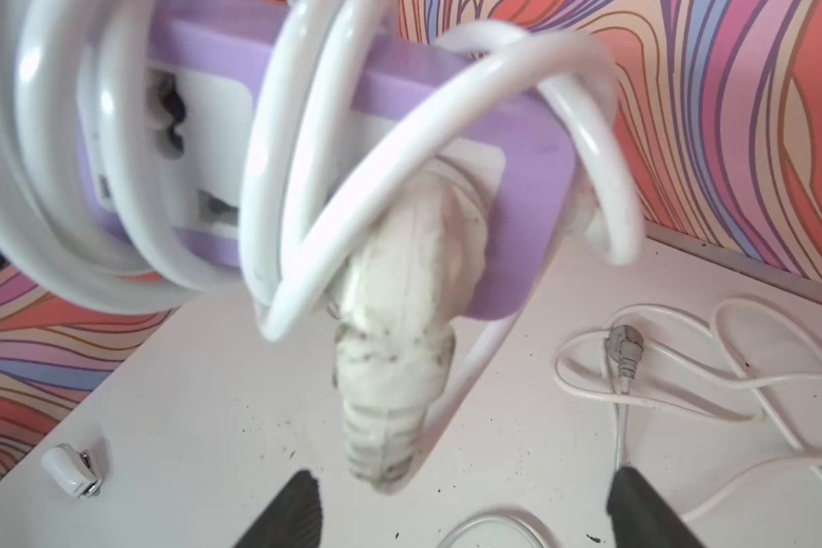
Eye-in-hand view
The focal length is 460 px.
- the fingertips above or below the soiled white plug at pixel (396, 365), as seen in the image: below
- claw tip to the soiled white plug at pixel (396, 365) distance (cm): 4
